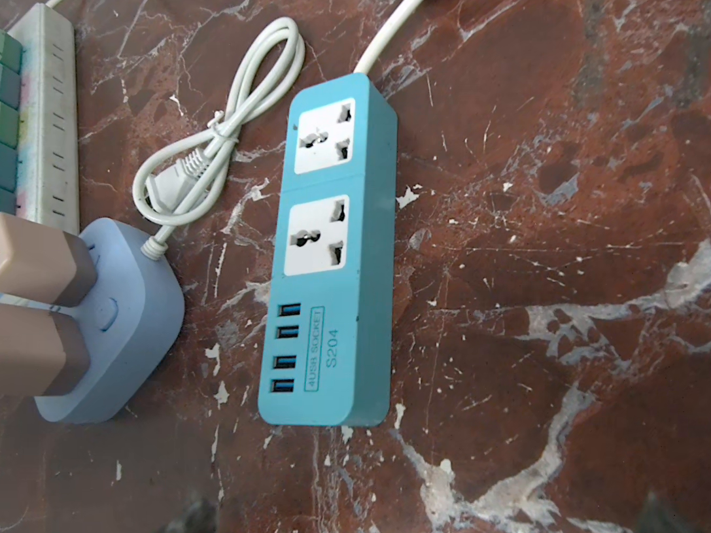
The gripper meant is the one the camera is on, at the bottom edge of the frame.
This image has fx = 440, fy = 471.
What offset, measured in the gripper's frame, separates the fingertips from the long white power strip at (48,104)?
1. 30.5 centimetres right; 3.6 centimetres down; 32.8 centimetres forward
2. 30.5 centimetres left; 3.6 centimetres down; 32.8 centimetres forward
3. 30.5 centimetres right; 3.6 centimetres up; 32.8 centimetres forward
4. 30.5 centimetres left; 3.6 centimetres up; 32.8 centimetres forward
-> 4. 30.5 centimetres left; 3.6 centimetres up; 32.8 centimetres forward
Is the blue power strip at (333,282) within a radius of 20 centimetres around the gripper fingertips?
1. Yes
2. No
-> 1. Yes
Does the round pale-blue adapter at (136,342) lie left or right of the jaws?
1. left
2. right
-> 1. left
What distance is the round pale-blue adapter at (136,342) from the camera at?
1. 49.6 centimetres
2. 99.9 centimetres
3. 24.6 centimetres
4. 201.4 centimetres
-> 3. 24.6 centimetres
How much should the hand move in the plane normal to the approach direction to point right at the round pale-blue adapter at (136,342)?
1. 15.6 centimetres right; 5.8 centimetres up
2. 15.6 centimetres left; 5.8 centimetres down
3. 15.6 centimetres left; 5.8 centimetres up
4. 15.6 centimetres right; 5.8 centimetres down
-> 2. 15.6 centimetres left; 5.8 centimetres down
